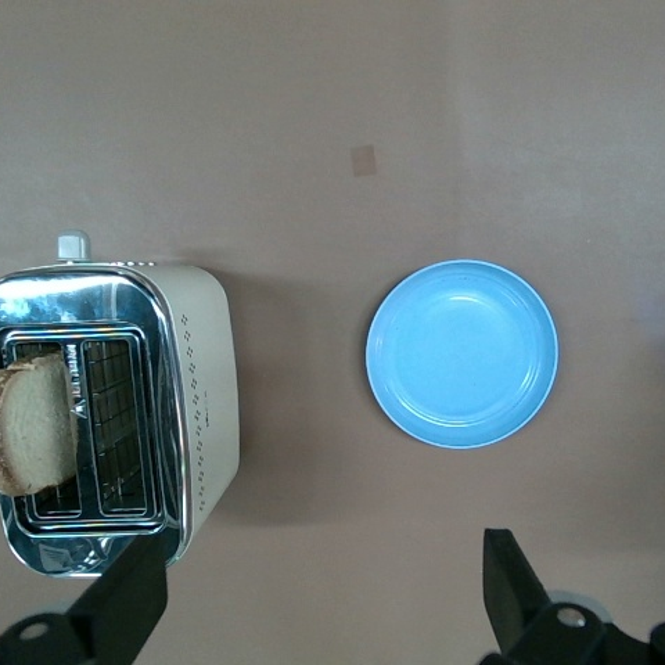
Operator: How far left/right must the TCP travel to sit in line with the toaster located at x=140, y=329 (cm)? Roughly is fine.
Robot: left by 15 centimeters
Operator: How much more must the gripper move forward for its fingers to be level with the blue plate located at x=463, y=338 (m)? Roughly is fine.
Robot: 0.41 meters
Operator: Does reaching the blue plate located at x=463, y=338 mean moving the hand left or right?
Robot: right
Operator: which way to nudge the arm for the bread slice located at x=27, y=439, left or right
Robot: left
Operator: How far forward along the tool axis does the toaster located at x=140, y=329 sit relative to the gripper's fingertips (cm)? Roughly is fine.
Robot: 24 centimeters
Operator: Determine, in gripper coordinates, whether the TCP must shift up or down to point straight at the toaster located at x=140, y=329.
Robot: up
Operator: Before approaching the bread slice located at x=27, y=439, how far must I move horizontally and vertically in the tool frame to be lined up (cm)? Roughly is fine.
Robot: left by 23 centimeters, then down by 3 centimeters
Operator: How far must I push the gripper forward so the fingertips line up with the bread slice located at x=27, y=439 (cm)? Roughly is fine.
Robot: 22 centimeters
